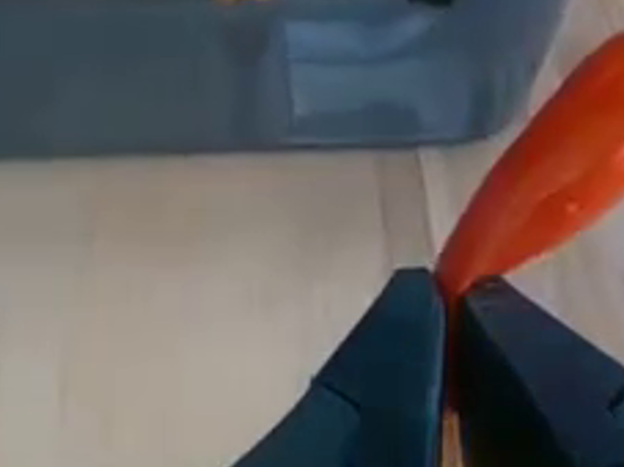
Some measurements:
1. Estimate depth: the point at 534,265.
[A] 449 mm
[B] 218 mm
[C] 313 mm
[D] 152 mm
B
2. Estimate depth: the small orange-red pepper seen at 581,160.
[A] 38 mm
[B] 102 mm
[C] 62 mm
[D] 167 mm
B
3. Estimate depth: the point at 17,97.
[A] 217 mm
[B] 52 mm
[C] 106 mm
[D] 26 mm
A
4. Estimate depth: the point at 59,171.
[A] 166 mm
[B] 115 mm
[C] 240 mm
C
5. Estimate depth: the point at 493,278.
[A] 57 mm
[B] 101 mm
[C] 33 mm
B
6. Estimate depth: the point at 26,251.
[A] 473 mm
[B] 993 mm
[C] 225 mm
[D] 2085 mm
C
